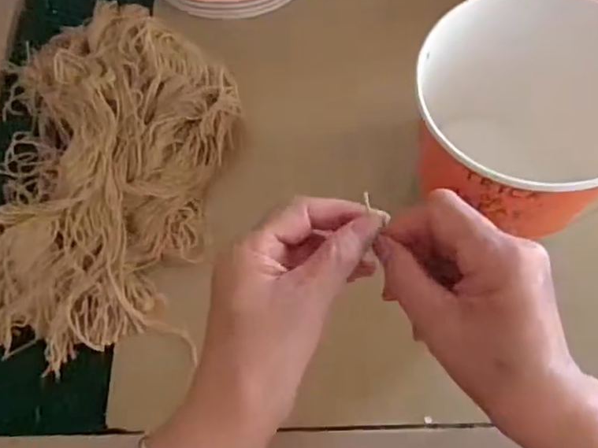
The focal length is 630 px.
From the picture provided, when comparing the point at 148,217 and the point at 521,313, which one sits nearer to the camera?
the point at 521,313

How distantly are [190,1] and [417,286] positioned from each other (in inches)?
15.46

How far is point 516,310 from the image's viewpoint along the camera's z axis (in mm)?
292

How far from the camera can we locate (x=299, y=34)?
0.778m

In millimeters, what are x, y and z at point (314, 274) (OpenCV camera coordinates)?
(8, 25, 313)

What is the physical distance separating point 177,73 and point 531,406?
377mm

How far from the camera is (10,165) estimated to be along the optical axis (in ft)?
1.731

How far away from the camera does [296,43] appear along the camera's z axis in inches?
30.80

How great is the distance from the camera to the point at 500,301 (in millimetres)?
291

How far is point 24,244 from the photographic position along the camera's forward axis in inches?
18.41

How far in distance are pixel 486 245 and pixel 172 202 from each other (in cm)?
27.7

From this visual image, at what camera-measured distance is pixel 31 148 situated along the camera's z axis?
549 mm

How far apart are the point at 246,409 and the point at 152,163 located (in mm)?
256

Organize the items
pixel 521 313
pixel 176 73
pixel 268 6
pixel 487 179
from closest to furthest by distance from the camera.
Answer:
1. pixel 521 313
2. pixel 487 179
3. pixel 176 73
4. pixel 268 6

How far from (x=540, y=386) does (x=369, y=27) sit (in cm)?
59.8

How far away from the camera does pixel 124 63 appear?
525 millimetres

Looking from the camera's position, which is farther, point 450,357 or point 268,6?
point 268,6

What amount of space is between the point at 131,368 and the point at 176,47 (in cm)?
26.0

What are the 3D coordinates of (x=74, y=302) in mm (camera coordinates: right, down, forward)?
(-167, 58, 470)

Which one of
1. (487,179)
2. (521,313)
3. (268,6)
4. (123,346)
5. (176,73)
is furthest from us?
(268,6)

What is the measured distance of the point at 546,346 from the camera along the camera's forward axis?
0.296 meters

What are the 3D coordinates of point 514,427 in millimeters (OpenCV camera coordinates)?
(101, 96, 299)

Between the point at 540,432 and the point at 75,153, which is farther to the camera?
the point at 75,153
